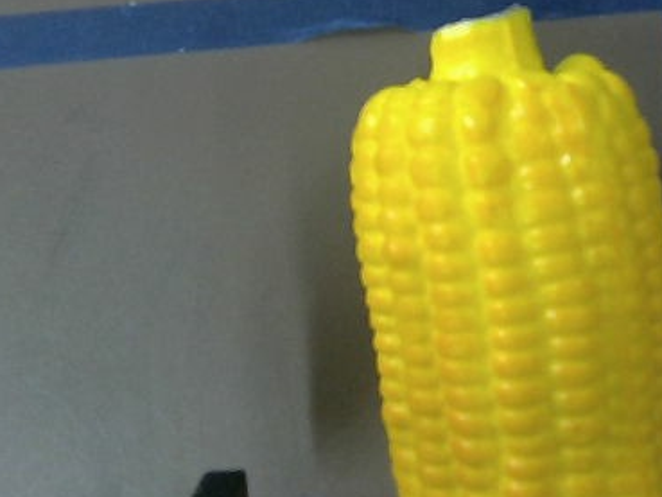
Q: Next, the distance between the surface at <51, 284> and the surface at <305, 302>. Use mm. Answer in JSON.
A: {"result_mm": 49}
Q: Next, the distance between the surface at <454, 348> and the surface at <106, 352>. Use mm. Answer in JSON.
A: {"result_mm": 79}
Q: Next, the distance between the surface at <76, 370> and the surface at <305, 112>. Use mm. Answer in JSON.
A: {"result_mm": 68}
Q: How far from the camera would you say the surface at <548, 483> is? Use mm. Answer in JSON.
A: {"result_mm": 120}
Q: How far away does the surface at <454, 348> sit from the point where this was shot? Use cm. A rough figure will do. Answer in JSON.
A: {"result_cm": 12}
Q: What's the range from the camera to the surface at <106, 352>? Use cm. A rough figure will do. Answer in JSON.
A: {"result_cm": 17}
